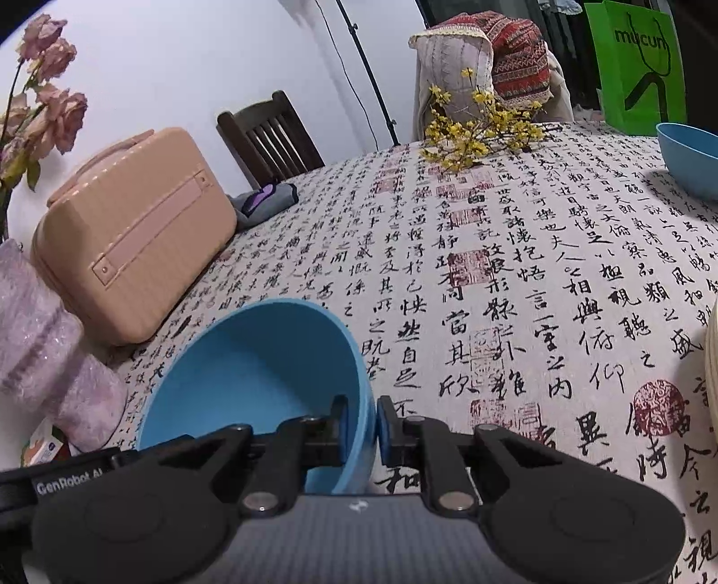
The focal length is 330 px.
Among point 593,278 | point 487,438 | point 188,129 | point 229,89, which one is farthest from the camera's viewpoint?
point 229,89

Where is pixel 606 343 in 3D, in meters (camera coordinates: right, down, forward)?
(0.166, 0.013, 0.180)

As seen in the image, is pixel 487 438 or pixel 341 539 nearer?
pixel 341 539

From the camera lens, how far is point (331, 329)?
0.157m

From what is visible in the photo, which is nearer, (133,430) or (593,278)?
(593,278)

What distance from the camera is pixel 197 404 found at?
7.41 inches

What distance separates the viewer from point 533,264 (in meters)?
0.257

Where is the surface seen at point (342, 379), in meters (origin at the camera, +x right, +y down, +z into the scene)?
(-0.009, 0.027, 0.165)

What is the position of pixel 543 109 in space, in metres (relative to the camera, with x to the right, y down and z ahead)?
(0.647, -0.758, 0.863)

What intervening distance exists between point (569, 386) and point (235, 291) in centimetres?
37.9

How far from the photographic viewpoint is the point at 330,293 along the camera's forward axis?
1.072 feet

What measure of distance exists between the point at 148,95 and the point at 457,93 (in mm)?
867

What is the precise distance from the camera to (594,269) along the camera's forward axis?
22.6cm

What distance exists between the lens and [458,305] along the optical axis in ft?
0.837

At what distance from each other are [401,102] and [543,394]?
69.94 inches

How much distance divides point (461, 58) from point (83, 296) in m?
1.106

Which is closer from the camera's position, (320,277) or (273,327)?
(273,327)

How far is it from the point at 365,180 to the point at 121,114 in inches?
22.03

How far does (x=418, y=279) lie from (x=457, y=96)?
0.891m

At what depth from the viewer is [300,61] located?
3.921 ft

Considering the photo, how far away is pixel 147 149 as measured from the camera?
368 millimetres

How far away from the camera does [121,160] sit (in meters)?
0.332

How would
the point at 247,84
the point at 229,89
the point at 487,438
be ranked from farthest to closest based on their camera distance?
1. the point at 247,84
2. the point at 229,89
3. the point at 487,438
